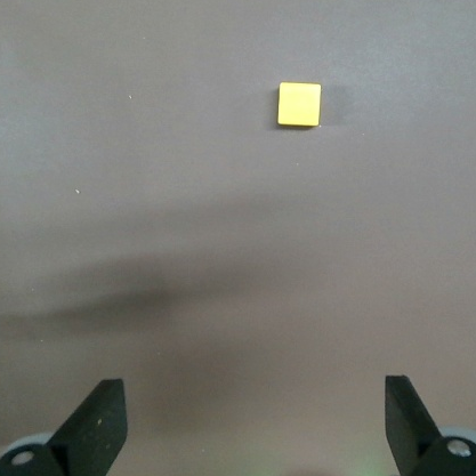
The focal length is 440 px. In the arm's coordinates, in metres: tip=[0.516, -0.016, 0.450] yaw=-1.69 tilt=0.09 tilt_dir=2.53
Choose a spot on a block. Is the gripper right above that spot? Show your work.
Block: at (298, 96)
Going straight down, the gripper lands at: (287, 202)
Offset right in the image ≈ 0.017 m
Offset up in the image ≈ 0.137 m
Image right, in the arm's axes = (cos(yaw), sin(yaw)) = (cos(-1.69), sin(-1.69)) = (-0.119, -0.993)
Image up, in the arm's axes = (-sin(yaw), cos(yaw)) = (0.993, -0.119)
Move = offset right · image right + offset up · image up = 0.017 · (-0.119, -0.993) + 0.137 · (0.993, -0.119) = (0.134, -0.033) m
Goal = tip + move = (0.516, -0.016) + (0.134, -0.033) = (0.650, -0.049) m
Length of the move = √(0.134² + (-0.033)²) = 0.138 m
Lined up (within 0.02 m)? 0.138 ≥ 0.02, so no
